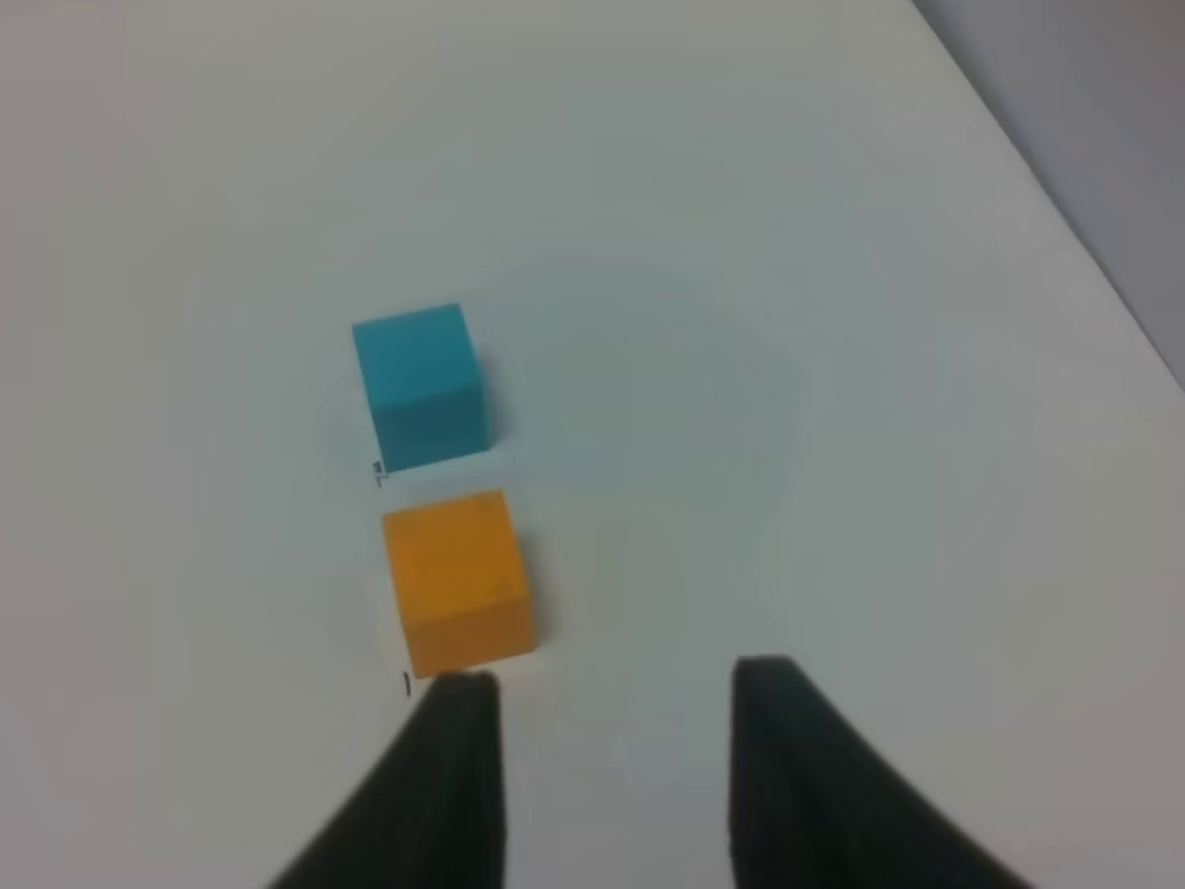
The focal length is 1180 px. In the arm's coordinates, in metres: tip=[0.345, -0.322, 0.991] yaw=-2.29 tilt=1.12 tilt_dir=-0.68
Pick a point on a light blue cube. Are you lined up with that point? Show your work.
Light blue cube: pixel (419, 382)
Going straight down, the gripper lands: below the image
Gap right in the image ≈ -0.058 m
Gap up in the image ≈ 0.231 m
Image right, in the arm's axes = (cos(yaw), sin(yaw)) = (cos(-2.29), sin(-2.29)) = (-0.659, -0.752)
Image up, in the arm's axes = (-sin(yaw), cos(yaw)) = (0.752, -0.659)
Move = gap right × image right + gap up × image up = -0.058 × (-0.659, -0.752) + 0.231 × (0.752, -0.659) = (0.212, -0.109) m
New position = tip + move = (0.345, -0.322) + (0.212, -0.109) = (0.557, -0.431) m
Distance to move = √(0.212² + (-0.109)²) = 0.238 m
Lined up (within 0.02 m)? 0.238 ≥ 0.02, so no
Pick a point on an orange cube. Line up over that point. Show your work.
Orange cube: pixel (452, 582)
Going straight down, the gripper lands: below the image
Gap right in the image ≈ -0.043 m
Gap up in the image ≈ 0.150 m
Image right, in the arm's axes = (cos(yaw), sin(yaw)) = (cos(-2.29), sin(-2.29)) = (-0.659, -0.752)
Image up, in the arm's axes = (-sin(yaw), cos(yaw)) = (0.752, -0.659)
Move = gap right × image right + gap up × image up = -0.043 × (-0.659, -0.752) + 0.150 × (0.752, -0.659) = (0.141, -0.067) m
New position = tip + move = (0.345, -0.322) + (0.141, -0.067) = (0.486, -0.389) m
Distance to move = √(0.141² + (-0.067)²) = 0.156 m
Lined up to begin with (within 0.02 m)? 0.156 ≥ 0.02, so no
